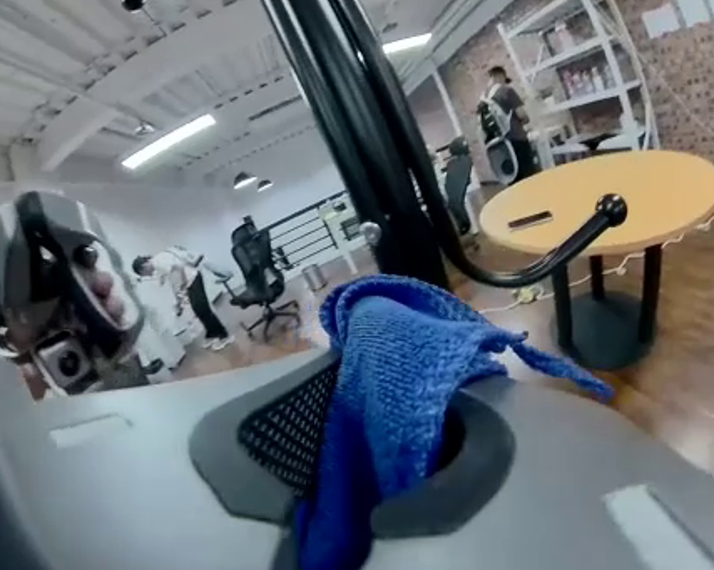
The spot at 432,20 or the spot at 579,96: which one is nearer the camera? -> spot at 579,96
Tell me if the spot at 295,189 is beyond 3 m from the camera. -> Yes.
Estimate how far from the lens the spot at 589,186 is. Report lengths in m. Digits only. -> 0.77
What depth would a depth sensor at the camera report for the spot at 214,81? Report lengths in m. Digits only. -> 2.35
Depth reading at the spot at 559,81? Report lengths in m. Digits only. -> 1.83
